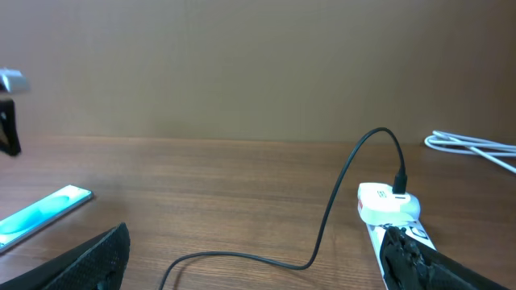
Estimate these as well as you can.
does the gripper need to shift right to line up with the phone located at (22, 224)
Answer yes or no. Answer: No
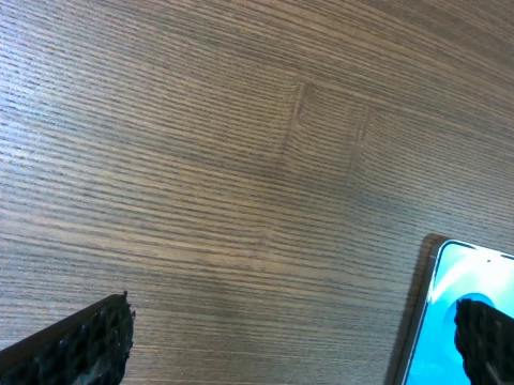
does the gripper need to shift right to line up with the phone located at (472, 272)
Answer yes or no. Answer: Yes
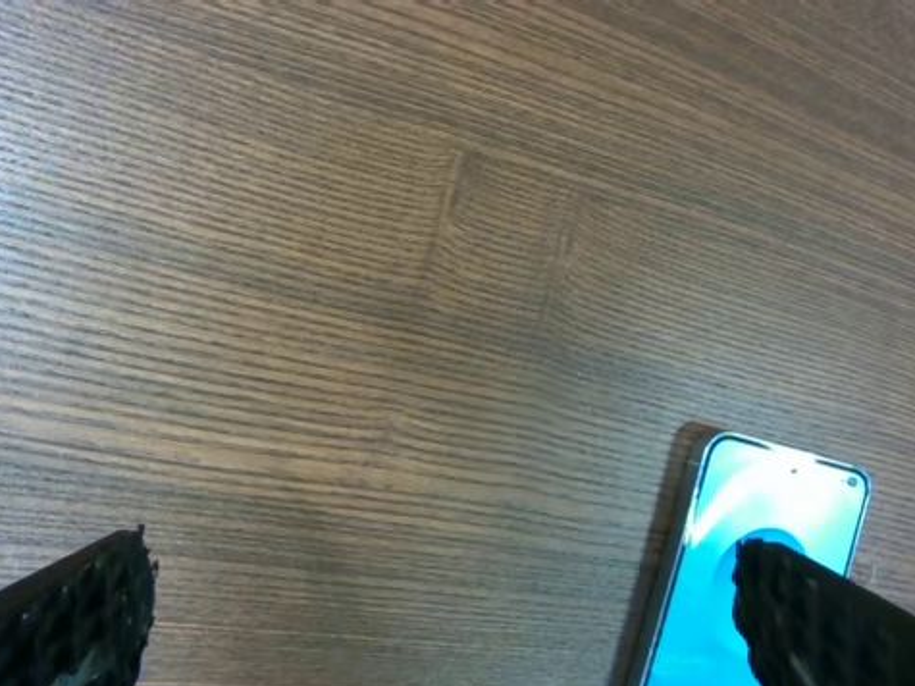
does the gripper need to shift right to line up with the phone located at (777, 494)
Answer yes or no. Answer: Yes
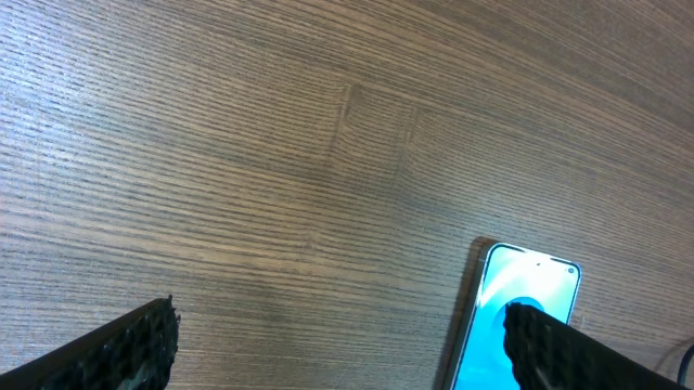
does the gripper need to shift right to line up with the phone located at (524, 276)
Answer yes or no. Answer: Yes
